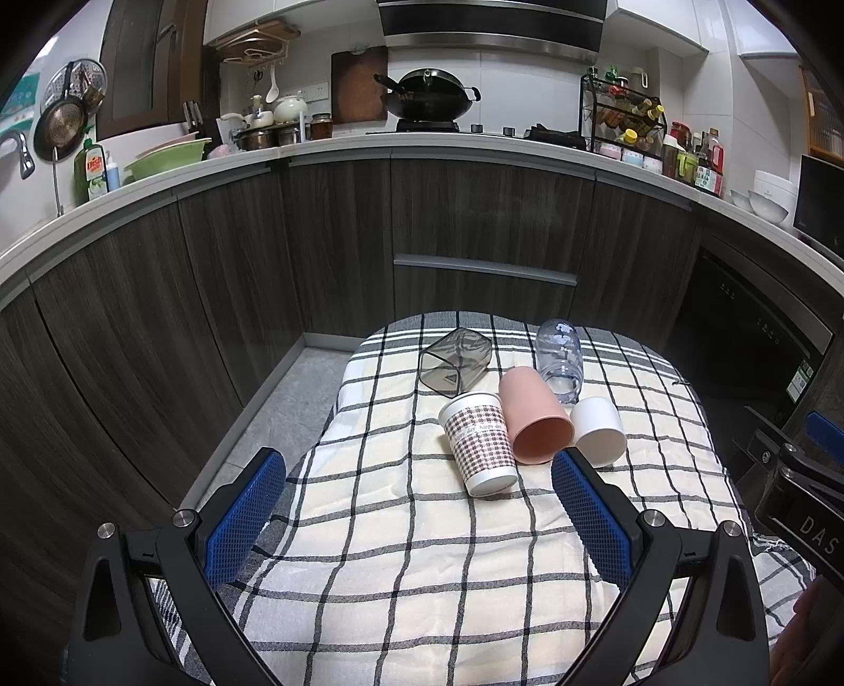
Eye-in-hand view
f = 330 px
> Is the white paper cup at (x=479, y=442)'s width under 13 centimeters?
Yes.
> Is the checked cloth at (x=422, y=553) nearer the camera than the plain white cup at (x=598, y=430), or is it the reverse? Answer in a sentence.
Checking the checked cloth at (x=422, y=553) against the plain white cup at (x=598, y=430), the one with less depth is the checked cloth.
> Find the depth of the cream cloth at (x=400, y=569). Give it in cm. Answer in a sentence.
The z-distance from the camera to the cream cloth at (x=400, y=569) is 24.7 centimeters.
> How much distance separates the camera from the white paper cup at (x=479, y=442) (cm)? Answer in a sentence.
In this image, the depth of the white paper cup at (x=479, y=442) is roughly 30.2 centimeters.
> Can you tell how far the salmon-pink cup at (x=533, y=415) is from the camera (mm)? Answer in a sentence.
From the lens, the salmon-pink cup at (x=533, y=415) is about 315 millimeters away.
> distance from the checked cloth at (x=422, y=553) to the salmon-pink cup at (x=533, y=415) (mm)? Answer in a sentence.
Between the checked cloth at (x=422, y=553) and the salmon-pink cup at (x=533, y=415), the distance is 175 millimeters.
